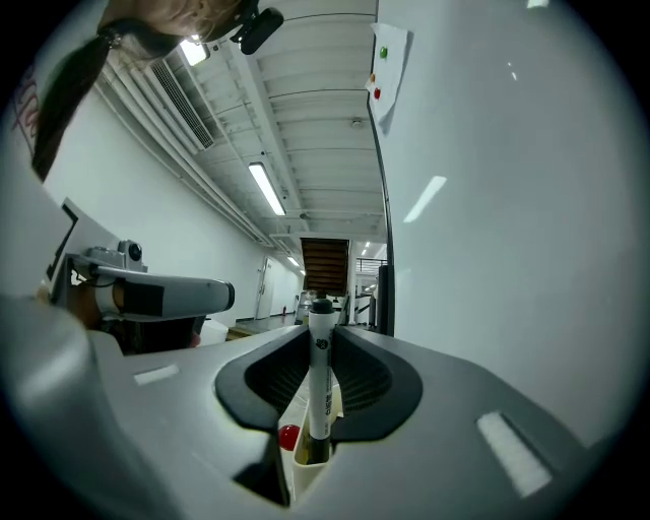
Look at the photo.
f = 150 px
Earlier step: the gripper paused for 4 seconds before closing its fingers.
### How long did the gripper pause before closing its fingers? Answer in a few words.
4 seconds

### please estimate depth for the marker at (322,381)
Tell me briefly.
About 10cm from the camera.

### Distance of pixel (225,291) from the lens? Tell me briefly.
I'd estimate 10cm.

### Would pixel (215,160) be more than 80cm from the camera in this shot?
Yes.

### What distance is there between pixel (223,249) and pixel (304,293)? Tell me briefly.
Looks like 228cm.

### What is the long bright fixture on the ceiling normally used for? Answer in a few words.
Lighting the room

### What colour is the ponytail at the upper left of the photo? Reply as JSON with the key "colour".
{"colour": "black"}

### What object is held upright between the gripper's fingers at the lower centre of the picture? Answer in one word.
Marker

